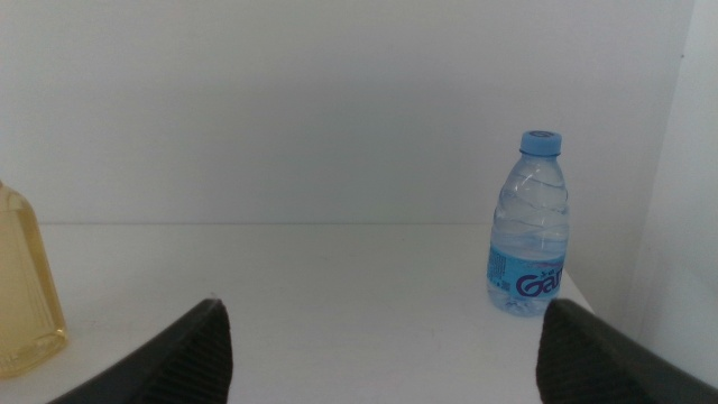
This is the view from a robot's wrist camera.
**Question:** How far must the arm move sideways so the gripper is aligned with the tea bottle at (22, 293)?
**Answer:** Left 26.4 centimetres

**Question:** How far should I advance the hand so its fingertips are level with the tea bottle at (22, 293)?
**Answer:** 23.9 centimetres

